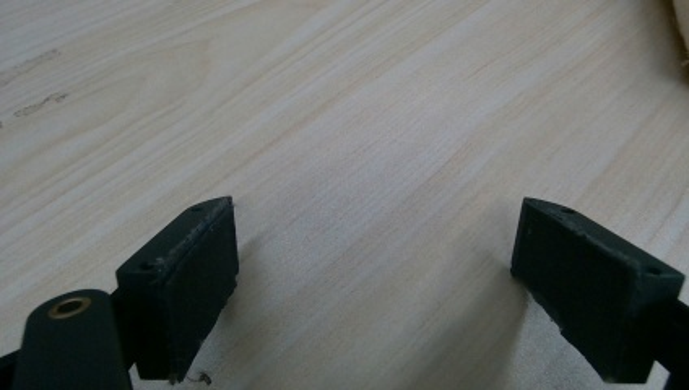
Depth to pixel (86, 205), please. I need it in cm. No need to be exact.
12cm
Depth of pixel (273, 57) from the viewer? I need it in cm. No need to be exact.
15cm
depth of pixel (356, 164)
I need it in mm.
123mm
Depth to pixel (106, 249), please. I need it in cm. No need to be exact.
11cm
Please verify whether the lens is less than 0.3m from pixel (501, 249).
yes
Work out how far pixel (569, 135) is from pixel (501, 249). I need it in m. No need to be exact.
0.06m
